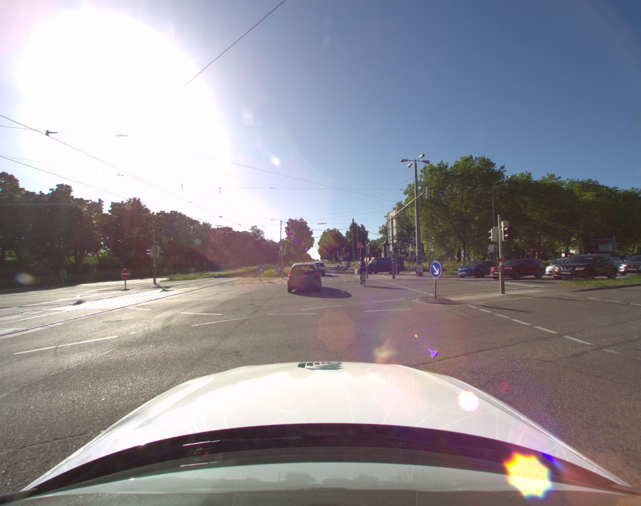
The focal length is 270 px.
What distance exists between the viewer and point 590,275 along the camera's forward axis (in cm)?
1693

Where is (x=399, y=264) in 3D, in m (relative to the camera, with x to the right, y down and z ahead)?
(9.76, 1.49, 33.91)

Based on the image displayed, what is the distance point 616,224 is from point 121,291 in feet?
244

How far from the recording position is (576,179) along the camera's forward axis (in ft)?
179

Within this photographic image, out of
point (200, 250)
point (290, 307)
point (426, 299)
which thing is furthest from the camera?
point (200, 250)

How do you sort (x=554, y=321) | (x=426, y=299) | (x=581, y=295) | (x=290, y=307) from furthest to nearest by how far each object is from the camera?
1. (x=581, y=295)
2. (x=426, y=299)
3. (x=290, y=307)
4. (x=554, y=321)

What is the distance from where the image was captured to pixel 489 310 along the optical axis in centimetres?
751

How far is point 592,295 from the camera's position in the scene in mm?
10063

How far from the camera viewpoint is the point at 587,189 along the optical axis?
53.4 meters

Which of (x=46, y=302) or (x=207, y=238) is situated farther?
(x=207, y=238)

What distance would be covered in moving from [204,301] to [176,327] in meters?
4.24

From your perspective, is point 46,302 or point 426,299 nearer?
point 426,299

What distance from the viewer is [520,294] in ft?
34.9

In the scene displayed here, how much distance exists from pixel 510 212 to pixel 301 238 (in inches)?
1241

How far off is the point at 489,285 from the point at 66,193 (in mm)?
46514

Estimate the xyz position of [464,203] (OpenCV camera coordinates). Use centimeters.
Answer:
(2138, -729, 4080)

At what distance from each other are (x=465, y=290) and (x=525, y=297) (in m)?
2.66

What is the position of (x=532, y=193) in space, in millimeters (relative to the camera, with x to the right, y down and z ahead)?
(32560, -8987, 42474)

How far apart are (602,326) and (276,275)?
2468cm

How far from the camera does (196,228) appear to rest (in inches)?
2672

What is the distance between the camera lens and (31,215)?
1104 inches

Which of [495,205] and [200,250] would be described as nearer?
[495,205]

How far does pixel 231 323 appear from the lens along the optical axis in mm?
6641
